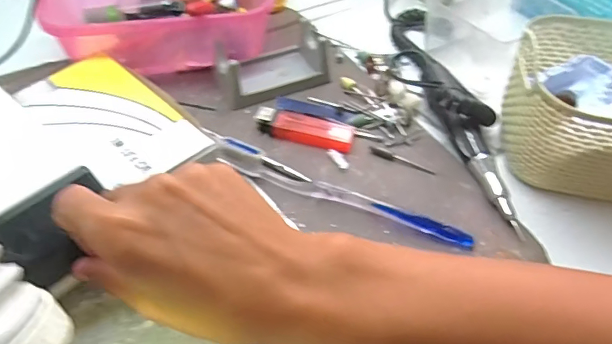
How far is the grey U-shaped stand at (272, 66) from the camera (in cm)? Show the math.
Opposite edges: (216, 78), (326, 45)
Physical size ≈ 10.2 cm
Apparent size = √((326 - 216)² + (78 - 45)²) = 115 px
Focal length ≈ 450 px
Depth = focal length · physical size / apparent size = 450 · 10.2 / 115 = 39.9 cm
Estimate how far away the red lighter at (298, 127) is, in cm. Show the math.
Opposite edges: (253, 117), (353, 141)
Physical size ≈ 8.2 cm
Apparent size = √((353 - 253)² + (141 - 117)²) = 103 px
Depth = focal length · physical size / apparent size = 450 · 8.2 / 103 = 35.8 cm
